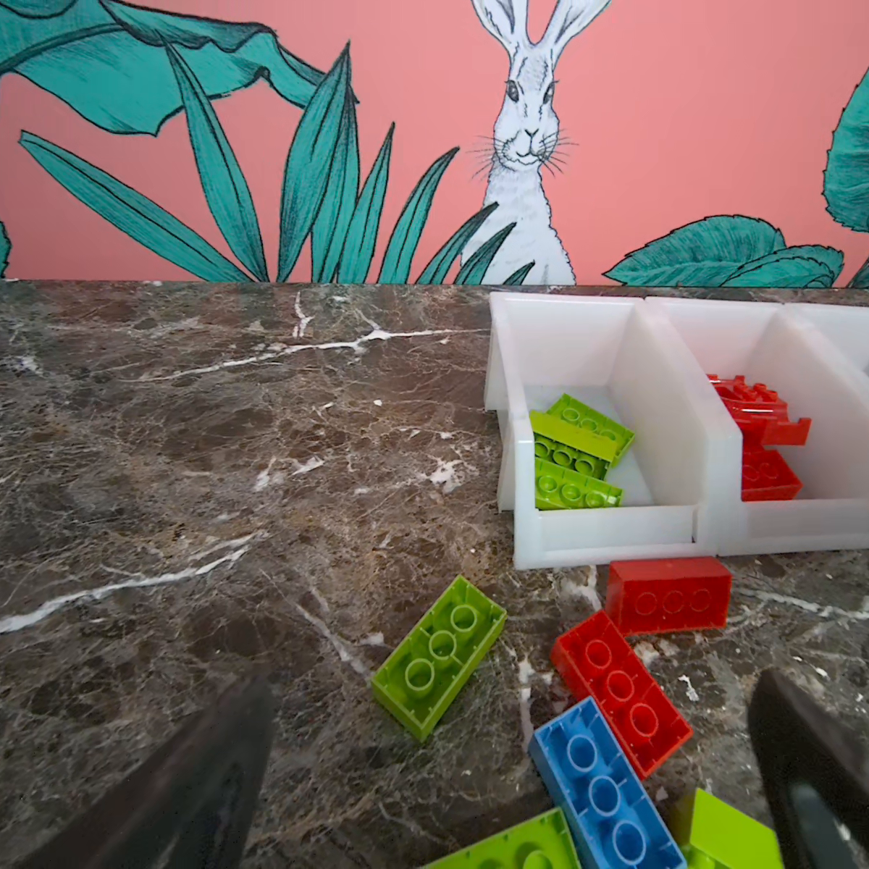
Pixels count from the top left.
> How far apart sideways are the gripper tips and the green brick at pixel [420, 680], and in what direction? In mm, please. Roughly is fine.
38 left
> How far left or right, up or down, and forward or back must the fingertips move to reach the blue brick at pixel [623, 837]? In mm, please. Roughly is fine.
49 right / 140 down / 43 forward
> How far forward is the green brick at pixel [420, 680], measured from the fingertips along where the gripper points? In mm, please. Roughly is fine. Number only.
93
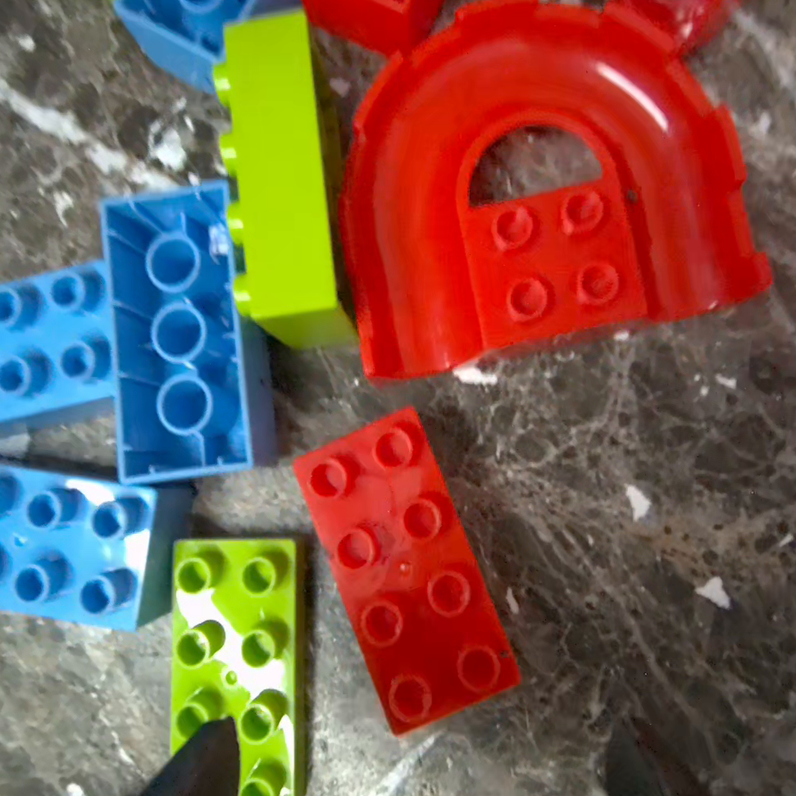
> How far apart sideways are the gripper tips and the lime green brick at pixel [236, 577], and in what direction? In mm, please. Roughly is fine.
44 left
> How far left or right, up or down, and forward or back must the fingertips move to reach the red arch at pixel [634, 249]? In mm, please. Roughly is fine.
53 right / 65 up / 73 forward
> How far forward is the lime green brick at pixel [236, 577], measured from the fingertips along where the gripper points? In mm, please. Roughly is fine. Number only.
47
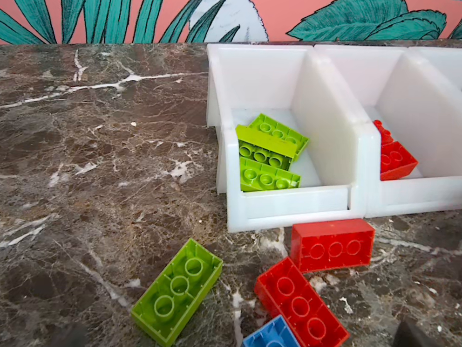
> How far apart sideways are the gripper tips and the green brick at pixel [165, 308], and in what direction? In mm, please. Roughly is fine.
47 left
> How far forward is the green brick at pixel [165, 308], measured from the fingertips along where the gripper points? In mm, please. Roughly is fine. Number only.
91
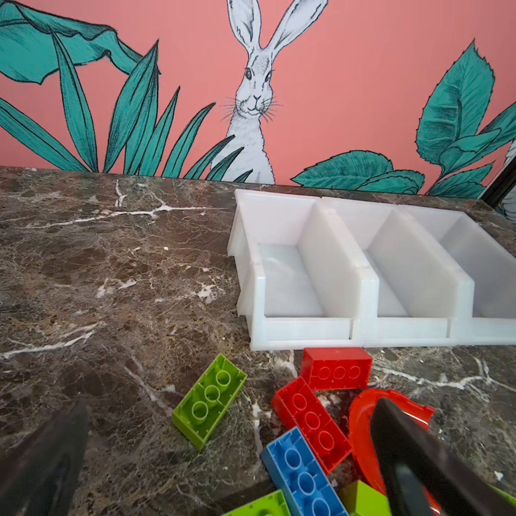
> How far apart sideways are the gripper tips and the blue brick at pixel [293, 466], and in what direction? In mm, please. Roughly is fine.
52 right
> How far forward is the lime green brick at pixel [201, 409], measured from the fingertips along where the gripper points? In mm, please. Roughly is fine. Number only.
96
